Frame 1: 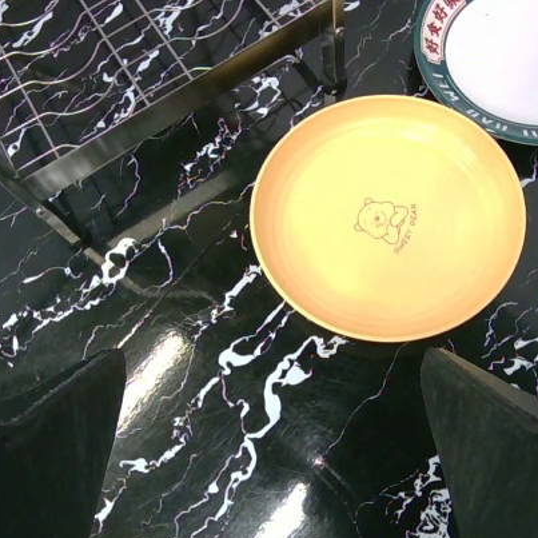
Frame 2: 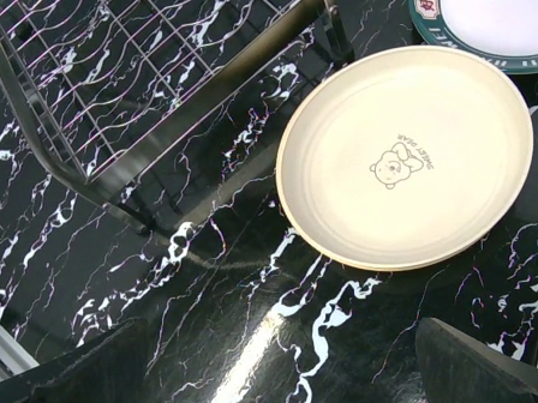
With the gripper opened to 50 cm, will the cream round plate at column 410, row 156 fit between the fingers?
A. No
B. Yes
B
